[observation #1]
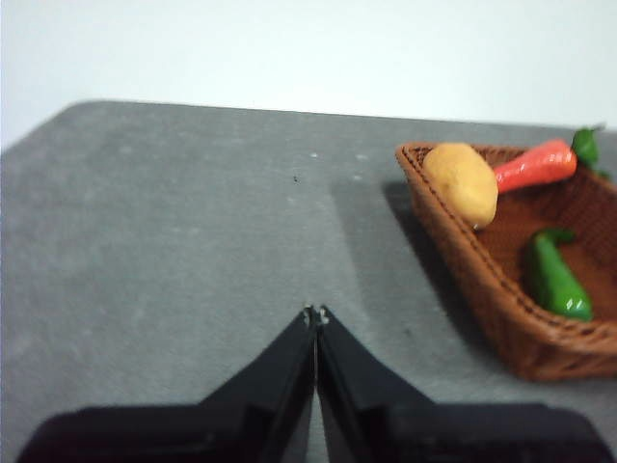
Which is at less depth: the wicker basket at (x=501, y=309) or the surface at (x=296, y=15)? The wicker basket at (x=501, y=309)
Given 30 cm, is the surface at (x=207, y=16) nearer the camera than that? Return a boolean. False
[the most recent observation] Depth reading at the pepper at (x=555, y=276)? About 31.1 cm
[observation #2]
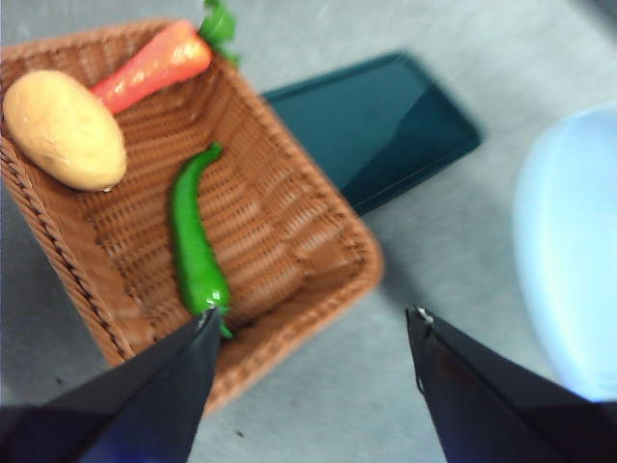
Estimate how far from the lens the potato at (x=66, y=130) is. About 28.9 cm
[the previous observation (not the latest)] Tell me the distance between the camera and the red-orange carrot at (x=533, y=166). About 43.8 cm
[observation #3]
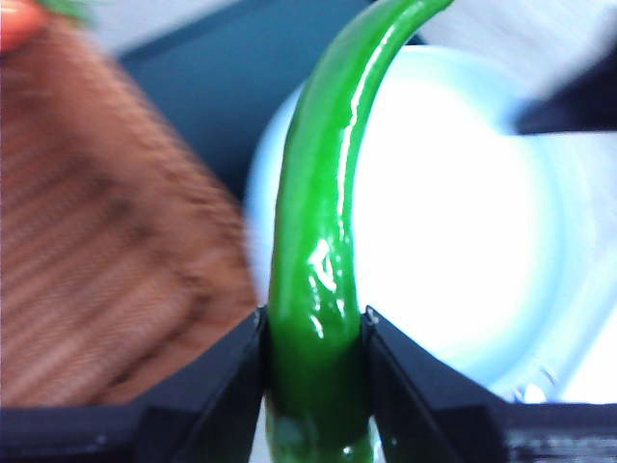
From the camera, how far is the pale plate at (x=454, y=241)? About 25.0 cm
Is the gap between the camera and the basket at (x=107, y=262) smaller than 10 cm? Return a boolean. False
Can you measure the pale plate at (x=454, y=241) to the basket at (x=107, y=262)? About 21.5 cm
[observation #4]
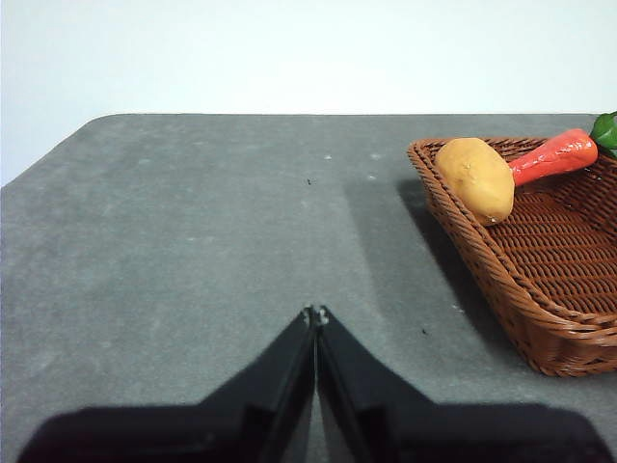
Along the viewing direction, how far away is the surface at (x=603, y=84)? About 75.3 cm
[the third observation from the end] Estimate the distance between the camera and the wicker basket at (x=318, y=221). About 34.9 cm
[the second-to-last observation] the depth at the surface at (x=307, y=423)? About 10.9 cm
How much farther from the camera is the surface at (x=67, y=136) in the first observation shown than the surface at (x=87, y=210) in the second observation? 22.1 cm
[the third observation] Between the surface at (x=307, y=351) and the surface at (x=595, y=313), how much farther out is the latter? About 29.8 cm
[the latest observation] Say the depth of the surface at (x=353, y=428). About 7.5 cm
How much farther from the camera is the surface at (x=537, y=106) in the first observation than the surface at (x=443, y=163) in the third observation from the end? 29.6 cm
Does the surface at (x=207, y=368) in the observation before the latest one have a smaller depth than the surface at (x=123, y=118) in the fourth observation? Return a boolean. True
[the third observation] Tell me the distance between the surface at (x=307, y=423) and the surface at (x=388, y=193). About 15.2 cm
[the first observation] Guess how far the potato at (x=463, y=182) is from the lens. About 38.0 cm
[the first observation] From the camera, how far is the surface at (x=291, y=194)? About 47.0 cm
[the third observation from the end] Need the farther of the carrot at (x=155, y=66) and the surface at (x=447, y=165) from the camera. The surface at (x=447, y=165)
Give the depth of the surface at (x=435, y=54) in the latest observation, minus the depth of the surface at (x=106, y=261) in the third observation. 42.1 cm
